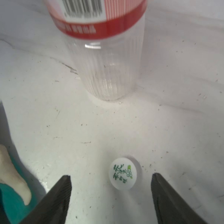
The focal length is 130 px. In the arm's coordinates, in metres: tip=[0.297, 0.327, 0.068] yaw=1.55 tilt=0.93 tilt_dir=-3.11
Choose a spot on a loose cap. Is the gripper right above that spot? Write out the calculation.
Loose cap: pixel (122, 173)
Going straight down, the gripper lands at: (113, 179)
Offset right in the image ≈ 0.010 m
Offset up in the image ≈ 0.005 m
Image right, in the arm's axes = (cos(yaw), sin(yaw)) = (cos(1.55), sin(1.55)) = (0.021, 1.000)
Image up, in the arm's axes = (-sin(yaw), cos(yaw)) = (-1.000, 0.021)
Move = offset right × image right + offset up × image up = 0.010 × (0.021, 1.000) + 0.005 × (-1.000, 0.021) = (-0.005, 0.010) m
New position = tip + move = (0.297, 0.327) + (-0.005, 0.010) = (0.292, 0.337) m
Distance to move = √((-0.005)² + 0.010²) = 0.011 m
Lined up (within 0.02 m)? 0.011 < 0.02, so yes
